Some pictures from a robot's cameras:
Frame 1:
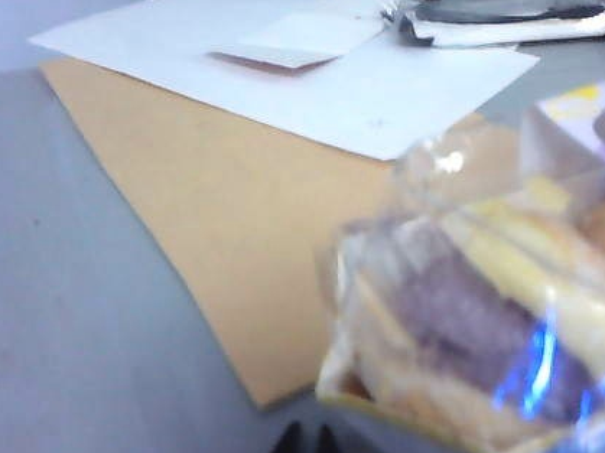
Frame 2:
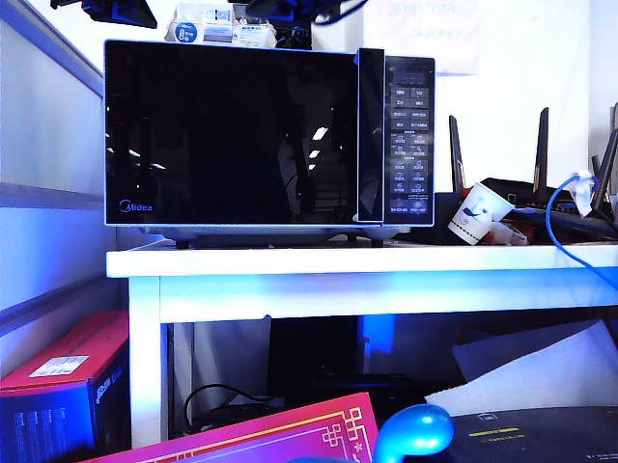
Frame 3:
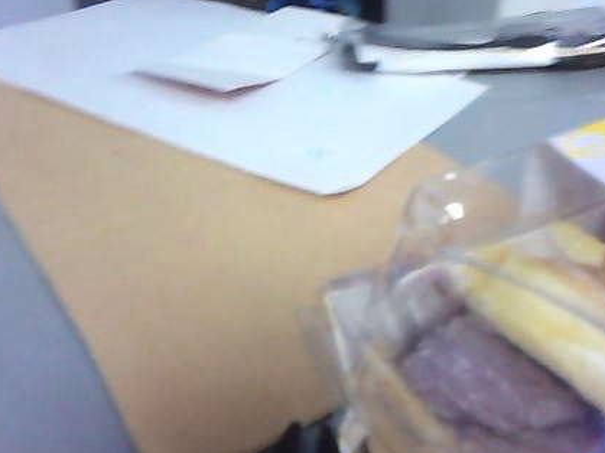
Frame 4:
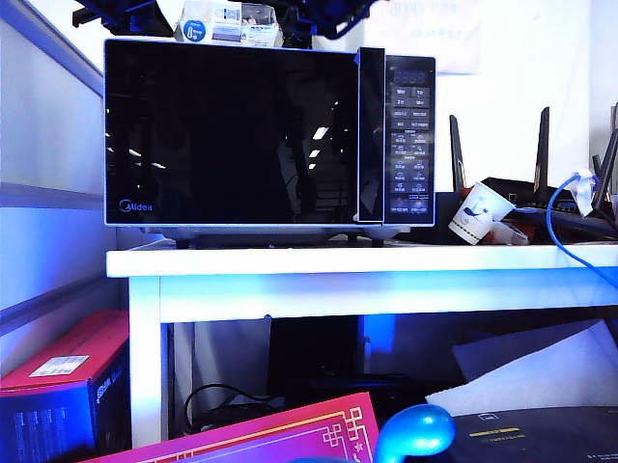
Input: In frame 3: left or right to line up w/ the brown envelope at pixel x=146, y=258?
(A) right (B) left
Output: B
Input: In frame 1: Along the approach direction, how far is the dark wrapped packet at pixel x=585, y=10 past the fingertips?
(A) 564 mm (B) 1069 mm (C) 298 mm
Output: C
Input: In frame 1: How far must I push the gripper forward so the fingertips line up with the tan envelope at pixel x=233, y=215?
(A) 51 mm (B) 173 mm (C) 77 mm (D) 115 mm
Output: D
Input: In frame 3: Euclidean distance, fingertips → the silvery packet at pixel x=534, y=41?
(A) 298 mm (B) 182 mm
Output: A
